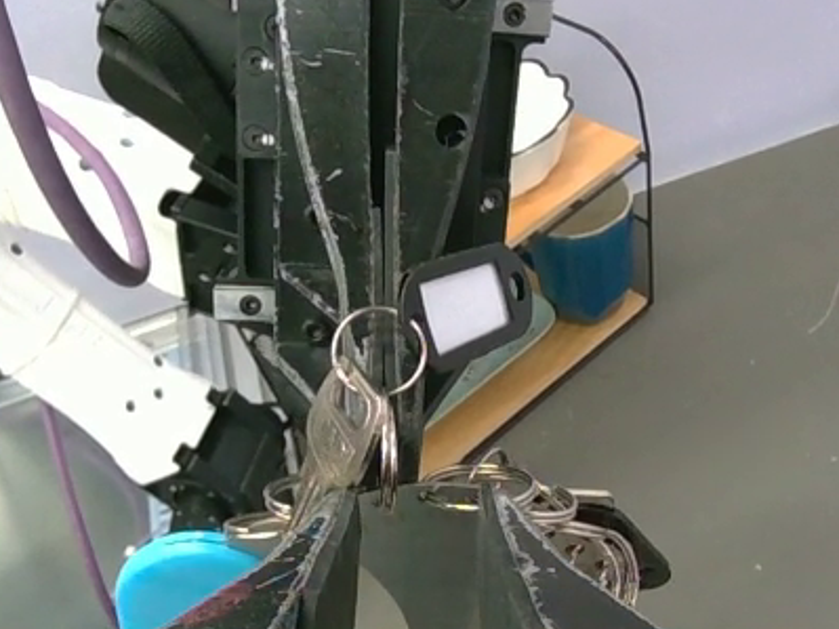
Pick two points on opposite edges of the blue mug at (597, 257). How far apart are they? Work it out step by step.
Physical span ≈ 8.4 cm
Edge pixels: (546, 295), (631, 233)
Apparent span = sqrt((631 - 546)^2 + (295 - 233)^2) = 105 px
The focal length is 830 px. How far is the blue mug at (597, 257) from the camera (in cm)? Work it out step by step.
Depth = focal length * physical span / apparent span = 830 * 8.4 / 105 = 66.4 cm
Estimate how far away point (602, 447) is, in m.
0.640
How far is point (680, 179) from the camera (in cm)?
82.5
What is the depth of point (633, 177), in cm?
84.8
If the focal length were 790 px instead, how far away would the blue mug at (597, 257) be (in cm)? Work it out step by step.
Depth = focal length * physical span / apparent span = 790 * 8.4 / 105 = 63.2 cm
